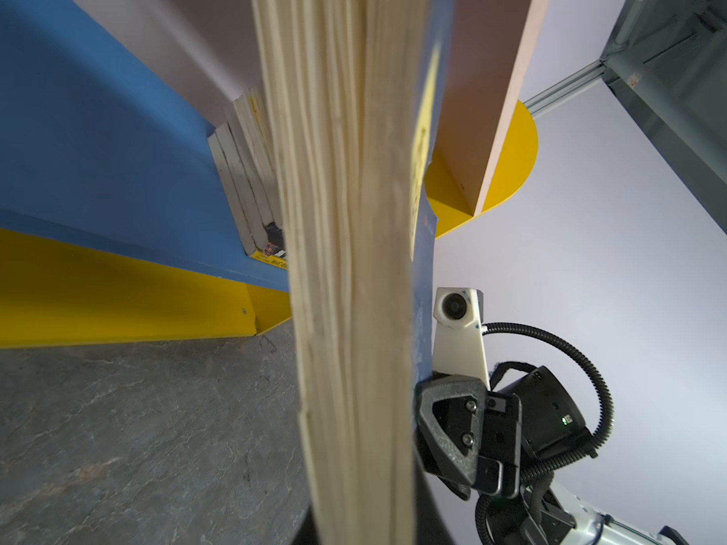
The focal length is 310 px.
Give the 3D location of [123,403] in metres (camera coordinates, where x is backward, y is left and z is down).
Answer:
(-0.281, 0.219, 0.112)

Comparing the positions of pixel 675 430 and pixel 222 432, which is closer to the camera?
pixel 222 432

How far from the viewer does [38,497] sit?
20.8 cm

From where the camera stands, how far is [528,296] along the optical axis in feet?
2.443

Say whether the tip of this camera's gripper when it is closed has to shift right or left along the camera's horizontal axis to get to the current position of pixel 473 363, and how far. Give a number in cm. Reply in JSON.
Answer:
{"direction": "right", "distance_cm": 9.2}

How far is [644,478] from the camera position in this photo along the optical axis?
62.7 centimetres

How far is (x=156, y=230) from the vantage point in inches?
8.22

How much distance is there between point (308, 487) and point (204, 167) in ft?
1.031

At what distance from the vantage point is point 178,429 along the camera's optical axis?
32.0 centimetres

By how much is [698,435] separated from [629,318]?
0.775 feet

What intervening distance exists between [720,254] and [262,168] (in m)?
0.960

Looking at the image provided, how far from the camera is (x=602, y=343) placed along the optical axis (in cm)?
69.0

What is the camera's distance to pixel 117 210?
0.185 meters

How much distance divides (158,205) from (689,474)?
981 millimetres

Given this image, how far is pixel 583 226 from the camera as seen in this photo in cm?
74.7

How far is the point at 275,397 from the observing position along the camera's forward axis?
0.500 metres

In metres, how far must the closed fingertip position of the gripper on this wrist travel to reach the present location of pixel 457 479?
0.141

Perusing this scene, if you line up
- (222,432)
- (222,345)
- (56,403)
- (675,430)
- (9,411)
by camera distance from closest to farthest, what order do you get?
1. (9,411)
2. (56,403)
3. (222,432)
4. (222,345)
5. (675,430)

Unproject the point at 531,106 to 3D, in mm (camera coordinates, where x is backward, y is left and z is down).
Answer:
(-826, -456, -421)

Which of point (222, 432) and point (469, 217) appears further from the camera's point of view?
point (469, 217)

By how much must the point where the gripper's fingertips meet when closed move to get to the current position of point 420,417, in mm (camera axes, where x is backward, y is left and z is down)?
(-87, -35, 30)

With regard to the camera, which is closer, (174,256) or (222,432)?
(174,256)

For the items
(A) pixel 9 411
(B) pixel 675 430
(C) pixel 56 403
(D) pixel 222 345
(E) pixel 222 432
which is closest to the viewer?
(A) pixel 9 411

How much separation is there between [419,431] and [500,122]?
0.227m

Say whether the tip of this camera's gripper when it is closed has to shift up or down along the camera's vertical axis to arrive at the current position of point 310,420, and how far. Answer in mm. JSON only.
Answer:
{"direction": "up", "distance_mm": 21}

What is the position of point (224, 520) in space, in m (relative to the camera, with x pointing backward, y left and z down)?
(-0.323, 0.146, 0.242)

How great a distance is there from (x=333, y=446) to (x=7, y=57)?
0.252 m
